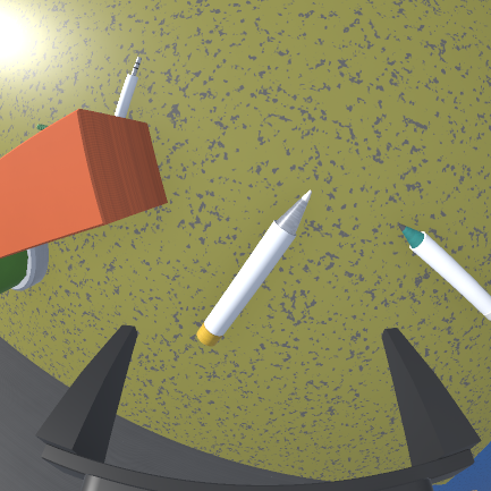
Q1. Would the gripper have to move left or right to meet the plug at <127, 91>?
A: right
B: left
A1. B

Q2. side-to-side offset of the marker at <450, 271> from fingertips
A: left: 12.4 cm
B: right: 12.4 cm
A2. B

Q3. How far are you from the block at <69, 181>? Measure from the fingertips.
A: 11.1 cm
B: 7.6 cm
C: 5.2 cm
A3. A

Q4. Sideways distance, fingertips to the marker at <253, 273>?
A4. Left: 0.4 cm.

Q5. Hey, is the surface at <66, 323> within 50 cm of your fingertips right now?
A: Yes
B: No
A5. A

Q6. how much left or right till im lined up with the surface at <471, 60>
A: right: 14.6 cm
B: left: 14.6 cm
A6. A

